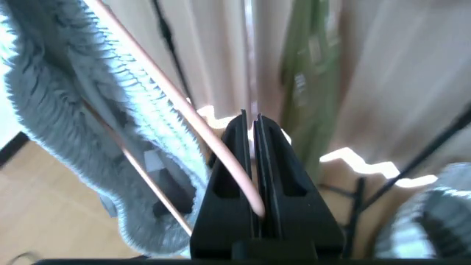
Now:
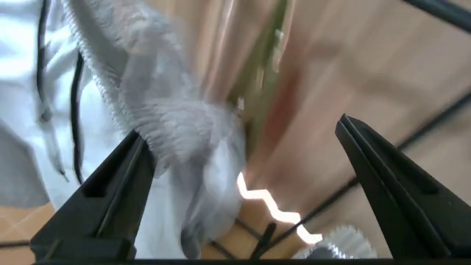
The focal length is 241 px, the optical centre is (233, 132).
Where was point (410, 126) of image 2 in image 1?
out of view
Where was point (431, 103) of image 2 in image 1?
out of view
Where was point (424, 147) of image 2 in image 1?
out of view
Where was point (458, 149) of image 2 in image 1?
out of view
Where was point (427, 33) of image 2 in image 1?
out of view
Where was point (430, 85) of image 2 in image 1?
out of view
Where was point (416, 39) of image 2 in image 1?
out of view
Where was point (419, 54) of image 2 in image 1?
out of view
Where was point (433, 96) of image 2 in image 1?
out of view
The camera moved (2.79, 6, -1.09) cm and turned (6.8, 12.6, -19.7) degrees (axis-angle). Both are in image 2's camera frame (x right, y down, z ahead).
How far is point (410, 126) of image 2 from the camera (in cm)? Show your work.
Same point in image 1: out of view, so can't triangulate
Depth ≈ 64.9 cm
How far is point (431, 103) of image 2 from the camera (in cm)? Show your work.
Same point in image 1: out of view, so can't triangulate
Depth ≈ 58.4 cm
